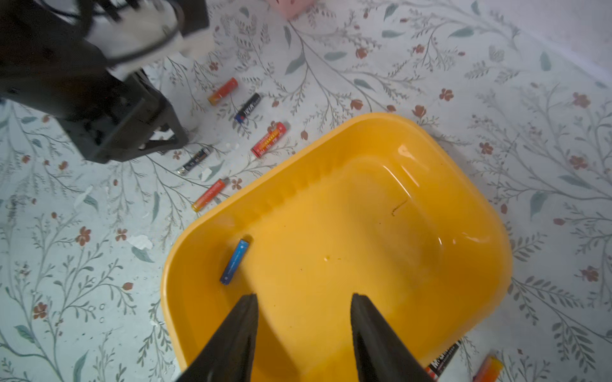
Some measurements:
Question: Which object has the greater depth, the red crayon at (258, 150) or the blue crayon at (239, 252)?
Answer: red crayon

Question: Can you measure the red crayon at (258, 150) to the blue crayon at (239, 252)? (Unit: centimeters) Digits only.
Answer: 10.9

